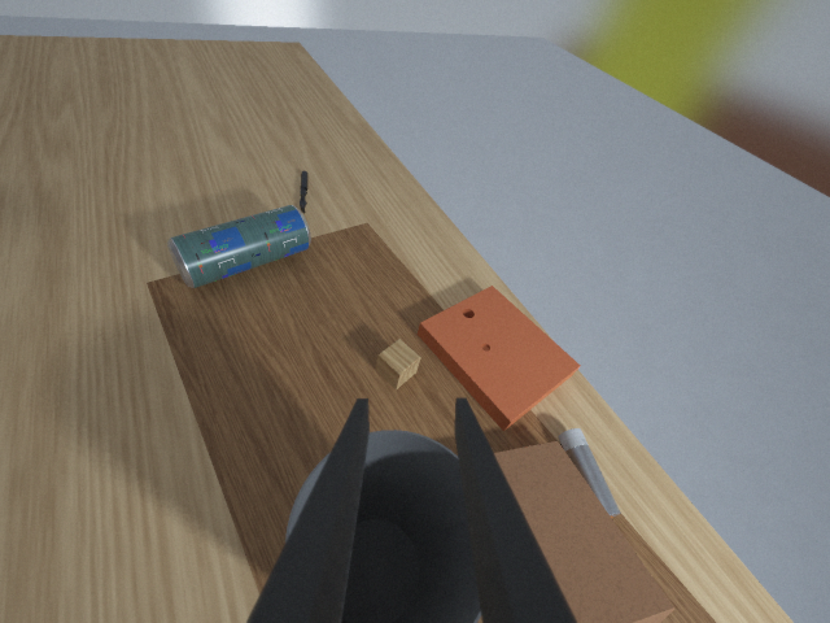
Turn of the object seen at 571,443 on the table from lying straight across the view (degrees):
79°
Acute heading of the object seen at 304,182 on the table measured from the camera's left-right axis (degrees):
81°
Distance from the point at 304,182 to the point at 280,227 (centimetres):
16 cm
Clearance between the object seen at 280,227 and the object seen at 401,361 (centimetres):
16 cm
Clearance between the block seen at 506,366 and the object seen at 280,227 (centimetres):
16 cm
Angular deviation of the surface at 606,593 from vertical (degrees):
73°
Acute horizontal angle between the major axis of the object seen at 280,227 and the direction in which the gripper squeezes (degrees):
39°
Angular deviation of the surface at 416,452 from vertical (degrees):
3°
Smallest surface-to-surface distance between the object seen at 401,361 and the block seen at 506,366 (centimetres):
3 cm
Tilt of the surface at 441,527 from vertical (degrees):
9°
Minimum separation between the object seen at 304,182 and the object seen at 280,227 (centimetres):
5 cm
